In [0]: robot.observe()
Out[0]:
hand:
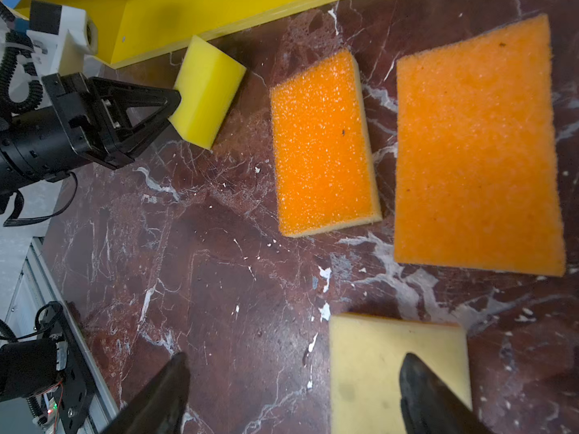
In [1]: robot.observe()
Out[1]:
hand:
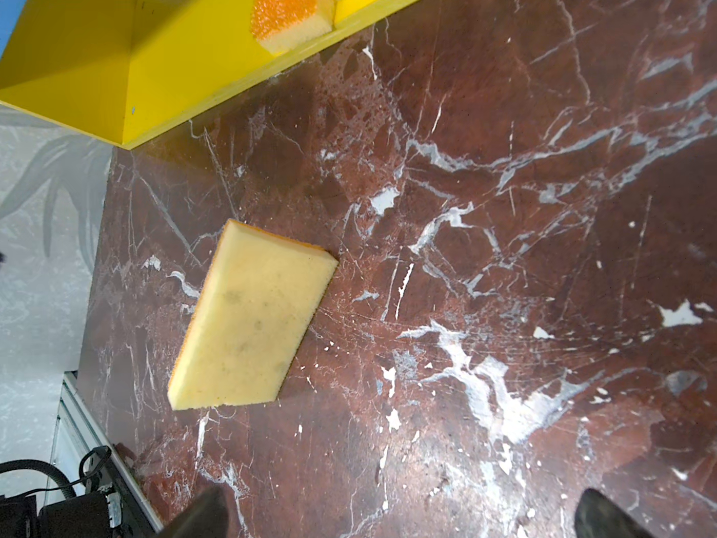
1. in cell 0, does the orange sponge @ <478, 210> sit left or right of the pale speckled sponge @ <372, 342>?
Right
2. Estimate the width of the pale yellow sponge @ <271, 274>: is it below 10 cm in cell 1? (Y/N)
Y
